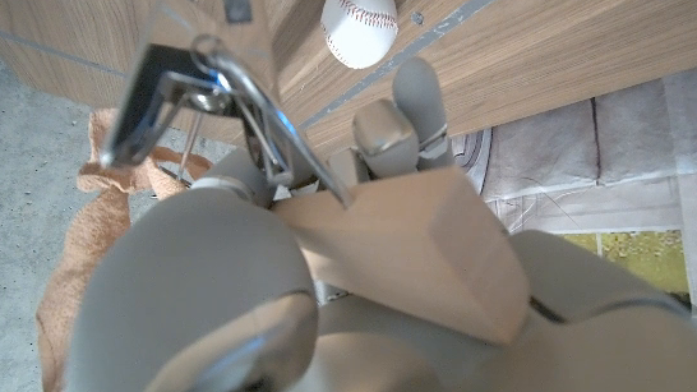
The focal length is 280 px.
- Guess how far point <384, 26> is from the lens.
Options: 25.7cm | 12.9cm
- 25.7cm
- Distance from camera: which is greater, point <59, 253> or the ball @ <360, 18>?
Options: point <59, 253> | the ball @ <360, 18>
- point <59, 253>
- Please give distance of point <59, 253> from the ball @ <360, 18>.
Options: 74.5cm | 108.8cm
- 74.5cm
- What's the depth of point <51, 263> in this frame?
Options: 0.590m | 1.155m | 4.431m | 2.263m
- 0.590m
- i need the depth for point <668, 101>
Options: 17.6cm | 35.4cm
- 35.4cm
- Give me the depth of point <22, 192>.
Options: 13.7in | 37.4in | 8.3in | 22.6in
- 22.6in
